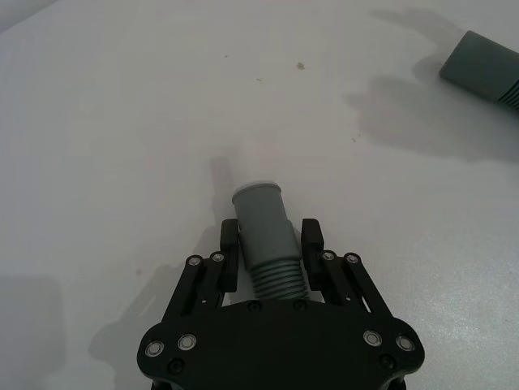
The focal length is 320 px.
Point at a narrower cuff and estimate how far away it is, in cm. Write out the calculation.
Location: (261, 213)
Endpoints: (243, 248), (295, 237)
Size in pixels = √((295 − 243)² + (248 − 237)²) = 53 px
Physical size ≈ 2.6 cm
Depth = focal length × physical size ÷ size in pixels = 320 × 2.6 ÷ 53 = 15.7 cm
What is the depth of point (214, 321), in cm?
10.2
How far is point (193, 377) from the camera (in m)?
0.087
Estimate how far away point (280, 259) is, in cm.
14.9
